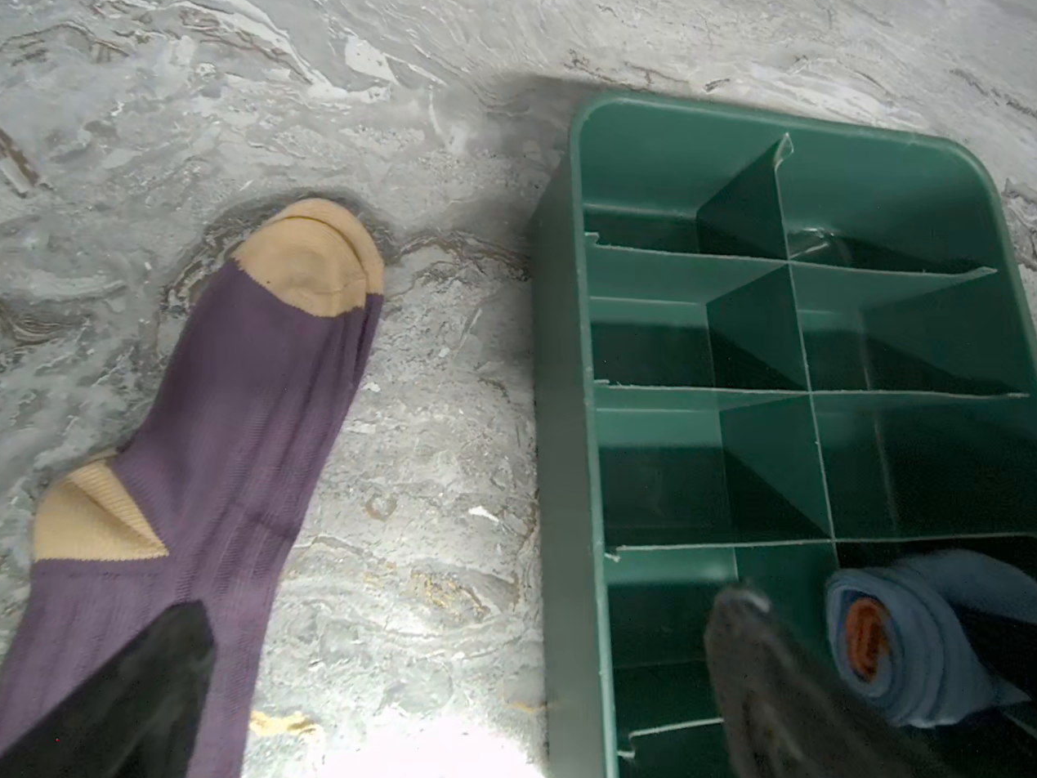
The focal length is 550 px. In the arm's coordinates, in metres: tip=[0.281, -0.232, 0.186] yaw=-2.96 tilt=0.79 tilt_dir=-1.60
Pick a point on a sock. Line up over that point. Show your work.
Sock: pixel (170, 522)
Going straight down, the gripper lands at: (382, 559)
Offset right in the image ≈ -0.092 m
Offset up in the image ≈ 0.017 m
Image right, in the arm's axes = (cos(yaw), sin(yaw)) = (cos(-2.96), sin(-2.96)) = (-0.984, -0.181)
Image up, in the arm's axes = (-sin(yaw), cos(yaw)) = (0.181, -0.984)
Move = offset right × image right + offset up × image up = -0.092 × (-0.984, -0.181) + 0.017 × (0.181, -0.984) = (0.094, 0.000) m
Goal = tip + move = (0.281, -0.232) + (0.094, 0.000) = (0.375, -0.232) m
Distance to move = √(0.094² + 0.000²) = 0.094 m
Already lined up (within 0.02 m)? 0.094 ≥ 0.02, so no
